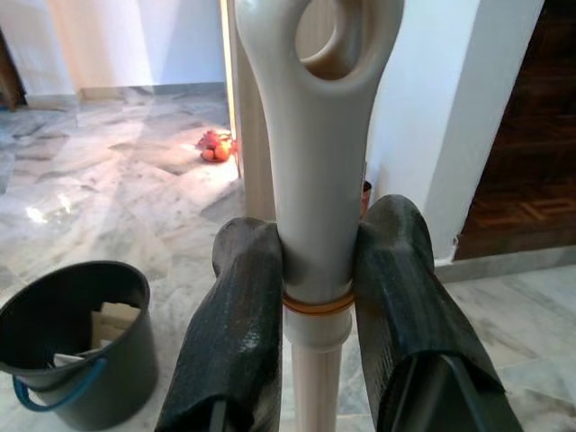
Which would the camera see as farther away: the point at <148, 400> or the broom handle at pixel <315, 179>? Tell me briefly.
Farther: the point at <148, 400>
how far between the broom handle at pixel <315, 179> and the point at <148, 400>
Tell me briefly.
Estimated: 98.1 centimeters.
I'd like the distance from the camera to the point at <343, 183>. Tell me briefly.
It's 7.8 centimeters away.
